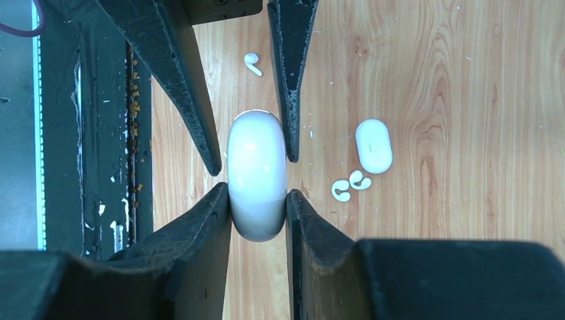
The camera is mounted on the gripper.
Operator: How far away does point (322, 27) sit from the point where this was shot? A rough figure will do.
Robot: 17 inches
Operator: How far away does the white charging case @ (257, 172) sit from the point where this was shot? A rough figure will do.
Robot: 5 inches
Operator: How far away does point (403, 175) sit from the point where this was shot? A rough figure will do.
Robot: 17 inches
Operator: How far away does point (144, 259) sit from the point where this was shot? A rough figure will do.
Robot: 3 inches
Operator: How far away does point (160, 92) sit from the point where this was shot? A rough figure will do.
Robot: 17 inches
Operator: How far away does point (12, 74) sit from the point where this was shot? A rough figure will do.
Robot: 17 inches
